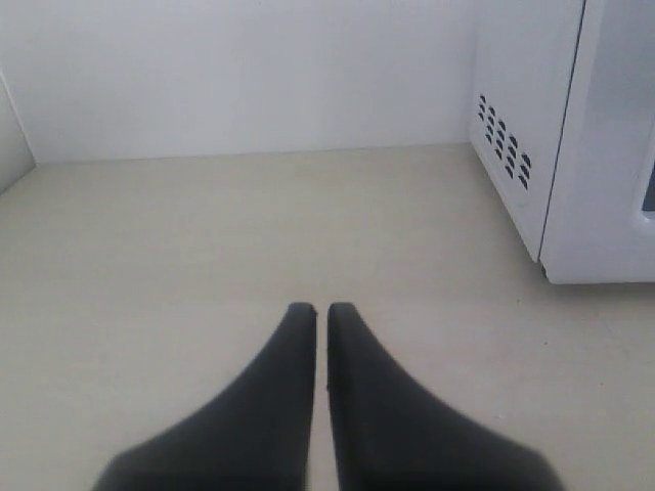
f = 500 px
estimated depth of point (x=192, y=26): 580 mm.
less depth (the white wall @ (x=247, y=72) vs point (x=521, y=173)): Point (x=521, y=173).
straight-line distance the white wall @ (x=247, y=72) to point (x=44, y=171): 304 mm.
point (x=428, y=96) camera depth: 612 mm.
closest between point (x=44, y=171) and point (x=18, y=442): Point (x=18, y=442).
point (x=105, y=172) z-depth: 656 mm.
